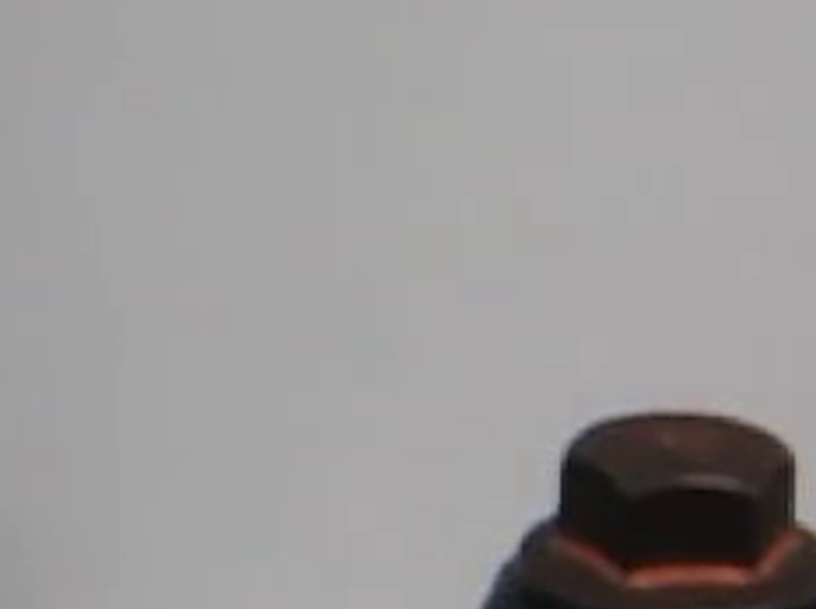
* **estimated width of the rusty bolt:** 0.015m
